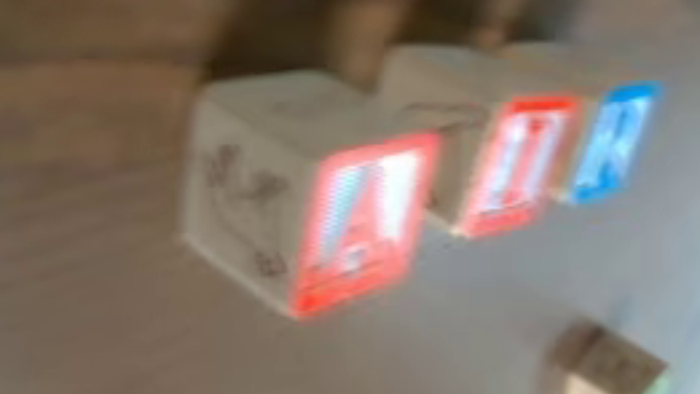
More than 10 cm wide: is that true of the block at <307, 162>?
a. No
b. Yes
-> a
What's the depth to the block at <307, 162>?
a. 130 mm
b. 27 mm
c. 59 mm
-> a
